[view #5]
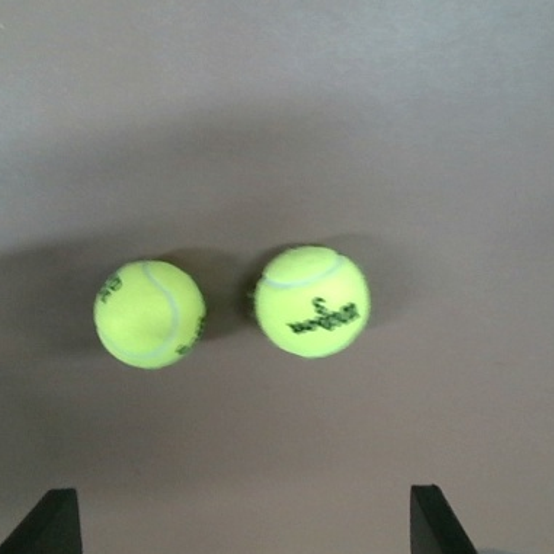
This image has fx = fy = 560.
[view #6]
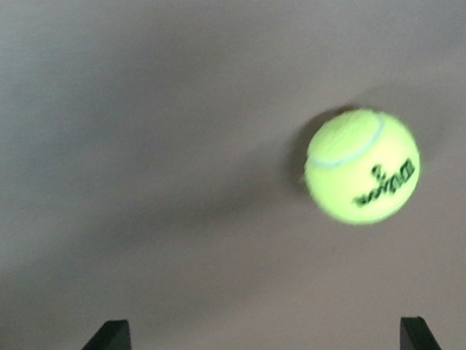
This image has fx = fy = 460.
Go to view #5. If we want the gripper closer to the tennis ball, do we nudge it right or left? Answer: left
